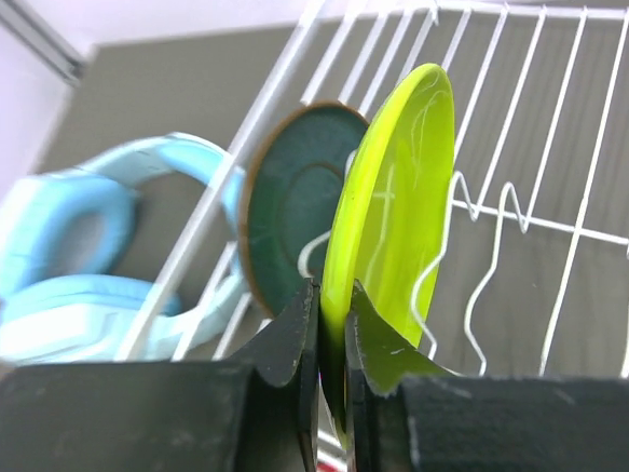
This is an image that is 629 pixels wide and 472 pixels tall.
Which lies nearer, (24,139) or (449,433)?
(449,433)

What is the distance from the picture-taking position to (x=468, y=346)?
26.6 centimetres

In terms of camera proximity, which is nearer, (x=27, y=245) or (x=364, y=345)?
(x=364, y=345)

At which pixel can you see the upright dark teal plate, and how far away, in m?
(288, 219), 0.247 m

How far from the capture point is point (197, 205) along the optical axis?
1.225 feet

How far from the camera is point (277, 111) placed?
0.40 m

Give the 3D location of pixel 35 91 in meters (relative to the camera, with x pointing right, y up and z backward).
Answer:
(-0.342, 0.177, -0.524)

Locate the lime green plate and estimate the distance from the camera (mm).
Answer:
(395,191), 179 mm

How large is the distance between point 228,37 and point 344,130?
0.28 metres

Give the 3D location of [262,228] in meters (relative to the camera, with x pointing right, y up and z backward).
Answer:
(-0.028, 0.004, -0.233)

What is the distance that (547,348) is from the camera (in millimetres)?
249

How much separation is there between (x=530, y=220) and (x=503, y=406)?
28.9 cm

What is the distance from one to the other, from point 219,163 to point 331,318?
0.26 m

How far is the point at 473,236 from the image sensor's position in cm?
29.4

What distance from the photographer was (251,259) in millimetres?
226

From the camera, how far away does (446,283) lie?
11.26 inches

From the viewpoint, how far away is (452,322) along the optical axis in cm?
27.5

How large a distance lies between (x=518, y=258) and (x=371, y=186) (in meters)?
0.21
